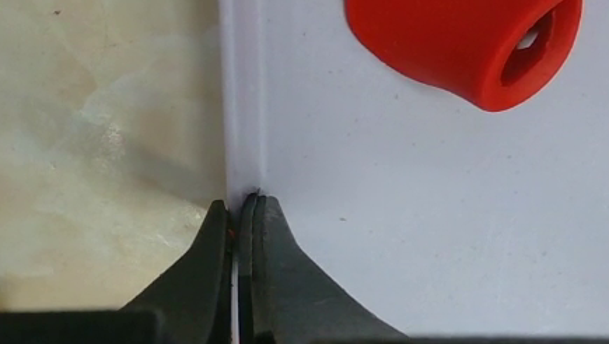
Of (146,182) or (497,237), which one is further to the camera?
(497,237)

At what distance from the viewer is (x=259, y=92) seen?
5.45 inches

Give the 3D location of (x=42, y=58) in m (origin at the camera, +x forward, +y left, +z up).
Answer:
(0.128, 0.058, 0.025)

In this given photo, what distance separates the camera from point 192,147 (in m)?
0.145

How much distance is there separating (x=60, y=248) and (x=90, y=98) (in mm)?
43

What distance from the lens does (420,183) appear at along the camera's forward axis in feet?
0.517

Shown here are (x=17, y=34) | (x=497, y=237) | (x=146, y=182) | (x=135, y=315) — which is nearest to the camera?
(x=135, y=315)

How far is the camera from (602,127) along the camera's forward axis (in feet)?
0.517

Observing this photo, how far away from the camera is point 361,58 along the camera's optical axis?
0.138m

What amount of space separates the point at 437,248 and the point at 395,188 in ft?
0.078

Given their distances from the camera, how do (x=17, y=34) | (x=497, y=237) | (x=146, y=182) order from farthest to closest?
1. (x=497, y=237)
2. (x=146, y=182)
3. (x=17, y=34)

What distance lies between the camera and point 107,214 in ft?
0.493

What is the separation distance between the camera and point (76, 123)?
13.7cm

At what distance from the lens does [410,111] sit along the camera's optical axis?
146mm

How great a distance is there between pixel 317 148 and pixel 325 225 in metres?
0.023

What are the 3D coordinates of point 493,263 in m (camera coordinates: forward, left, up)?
(0.174, -0.052, -0.025)

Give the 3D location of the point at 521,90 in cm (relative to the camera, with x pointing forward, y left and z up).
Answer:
(12.9, -4.5, 1.7)

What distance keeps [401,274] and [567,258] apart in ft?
0.155

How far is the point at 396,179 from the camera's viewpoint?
0.156 meters

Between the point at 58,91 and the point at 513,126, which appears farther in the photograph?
the point at 513,126

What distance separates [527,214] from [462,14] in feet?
0.232

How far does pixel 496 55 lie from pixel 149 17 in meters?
0.072

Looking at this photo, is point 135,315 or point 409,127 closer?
point 135,315
